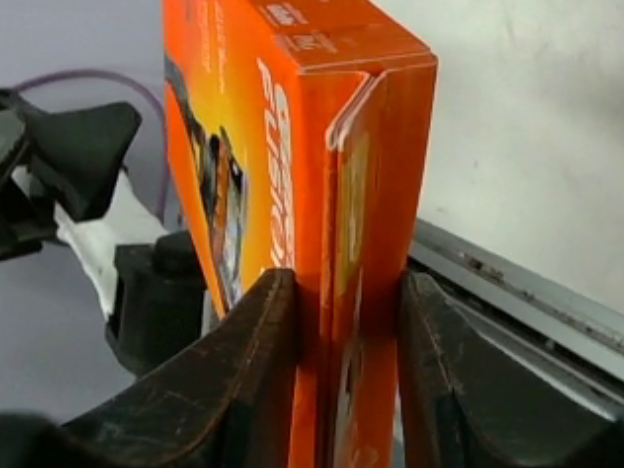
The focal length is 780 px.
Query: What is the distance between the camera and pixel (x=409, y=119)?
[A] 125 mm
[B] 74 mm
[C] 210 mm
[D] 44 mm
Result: A
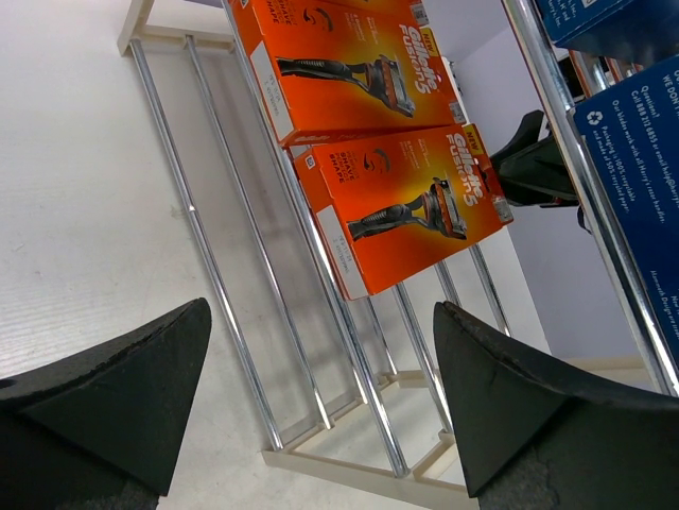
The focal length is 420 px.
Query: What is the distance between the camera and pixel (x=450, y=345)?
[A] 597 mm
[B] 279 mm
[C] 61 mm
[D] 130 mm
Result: D
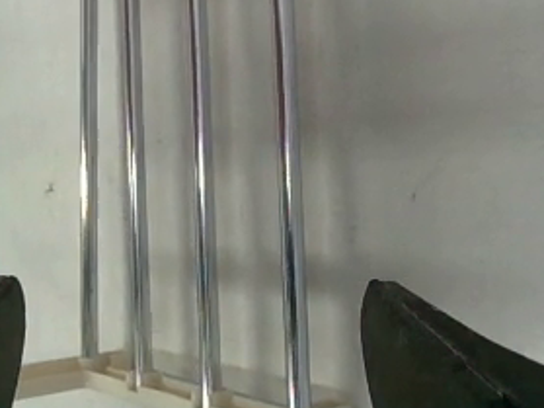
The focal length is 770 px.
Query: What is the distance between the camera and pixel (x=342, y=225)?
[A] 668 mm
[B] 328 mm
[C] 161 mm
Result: B
